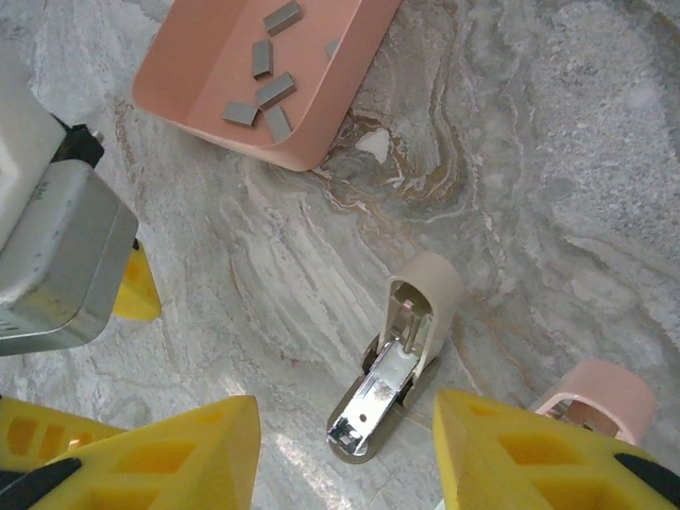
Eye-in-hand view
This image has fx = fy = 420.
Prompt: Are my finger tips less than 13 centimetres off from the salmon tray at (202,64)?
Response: no

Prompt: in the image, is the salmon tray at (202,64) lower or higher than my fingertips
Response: higher

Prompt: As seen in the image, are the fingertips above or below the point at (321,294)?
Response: below

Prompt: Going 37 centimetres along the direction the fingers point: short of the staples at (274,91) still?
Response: no

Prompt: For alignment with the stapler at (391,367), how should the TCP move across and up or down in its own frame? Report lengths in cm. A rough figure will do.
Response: right: 2 centimetres, then down: 5 centimetres

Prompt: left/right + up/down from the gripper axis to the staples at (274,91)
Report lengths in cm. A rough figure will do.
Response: left: 4 centimetres, then up: 5 centimetres

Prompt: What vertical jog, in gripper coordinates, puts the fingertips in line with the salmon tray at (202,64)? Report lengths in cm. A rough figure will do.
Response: up: 7 centimetres

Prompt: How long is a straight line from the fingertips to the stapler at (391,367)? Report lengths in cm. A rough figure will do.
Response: 9 centimetres

